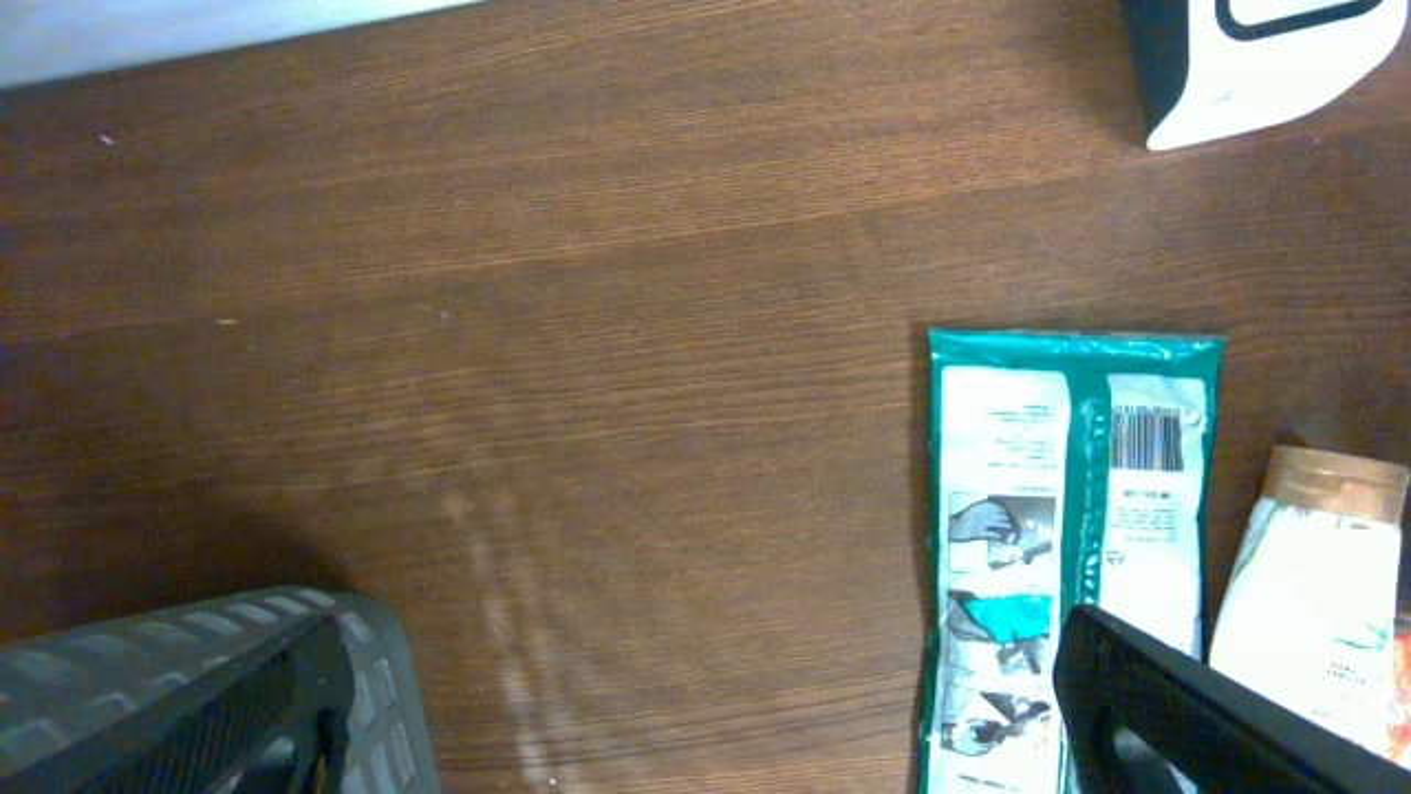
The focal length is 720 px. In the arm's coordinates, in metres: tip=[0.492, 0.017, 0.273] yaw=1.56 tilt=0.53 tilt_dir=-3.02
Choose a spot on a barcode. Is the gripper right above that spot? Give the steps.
Barcode: at (1143, 426)
Spot straight below the gripper: (746, 498)
Gap right in the picture ≈ 0.193 m
Gap up in the picture ≈ 0.038 m
Picture right, in the arm's axes = (cos(yaw), sin(yaw)) = (cos(1.56), sin(1.56)) = (0.011, 1.000)
Picture up, in the arm's axes = (-sin(yaw), cos(yaw)) = (-1.000, 0.011)
Move = gap right × picture right + gap up × picture up = 0.193 × (0.011, 1.000) + 0.038 × (-1.000, 0.011) = (-0.036, 0.193) m
New position = tip + move = (0.492, 0.017) + (-0.036, 0.193) = (0.456, 0.210) m
Length of the move = √((-0.036)² + 0.193²) = 0.196 m
Lined up (within 0.02 m)? 0.196 ≥ 0.02, so no
